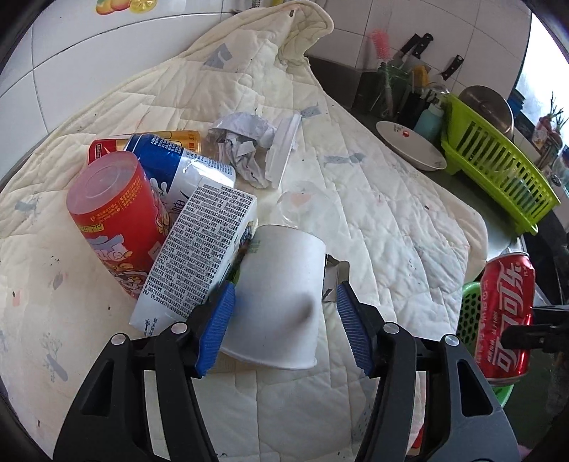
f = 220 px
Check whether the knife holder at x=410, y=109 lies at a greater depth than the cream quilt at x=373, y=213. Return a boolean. true
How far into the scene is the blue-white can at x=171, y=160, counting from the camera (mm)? 155
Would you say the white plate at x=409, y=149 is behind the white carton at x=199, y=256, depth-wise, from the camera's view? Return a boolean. true
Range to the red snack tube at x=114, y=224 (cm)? 9.3
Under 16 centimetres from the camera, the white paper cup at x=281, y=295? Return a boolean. true
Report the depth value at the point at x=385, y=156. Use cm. 35.2
